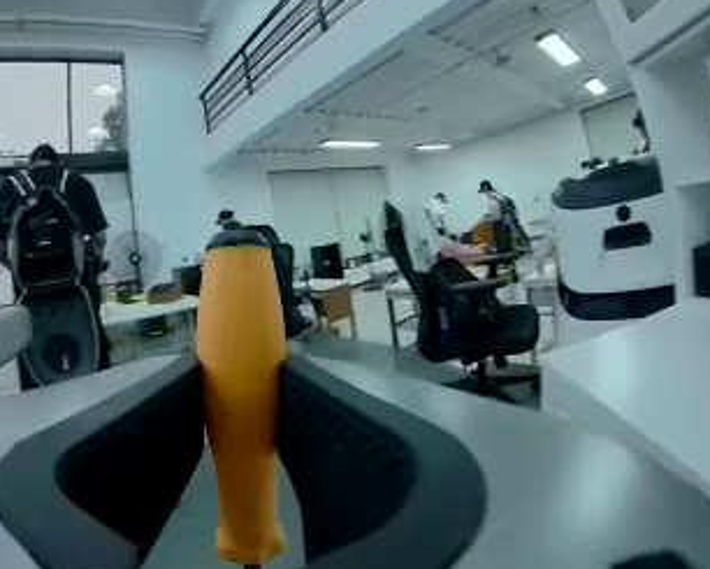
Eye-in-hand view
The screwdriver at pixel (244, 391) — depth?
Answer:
about 10.1 cm
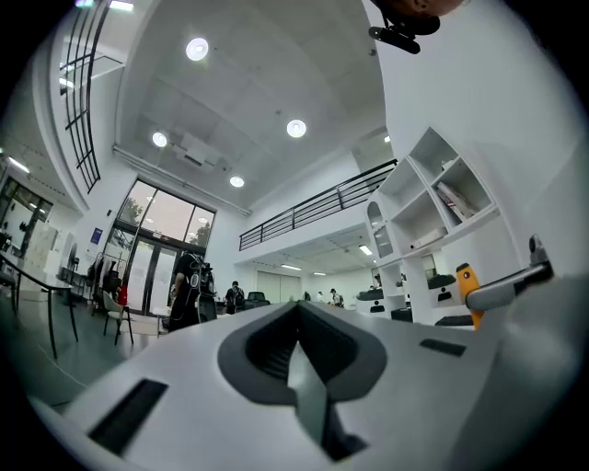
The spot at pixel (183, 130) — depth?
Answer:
about 313.9 cm
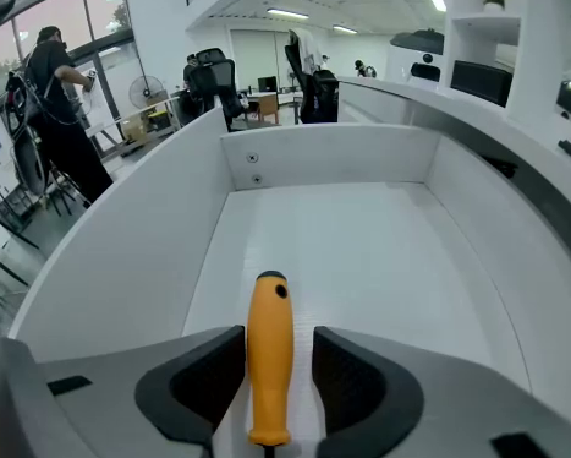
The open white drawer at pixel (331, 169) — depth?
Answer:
about 21.5 cm
